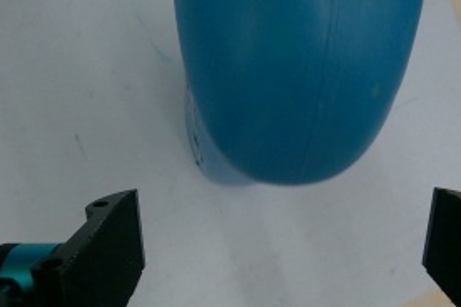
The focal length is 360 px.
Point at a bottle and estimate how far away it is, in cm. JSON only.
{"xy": [296, 50], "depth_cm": 6.4}
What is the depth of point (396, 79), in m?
0.076
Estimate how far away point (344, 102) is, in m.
0.072
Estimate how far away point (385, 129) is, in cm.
24.7
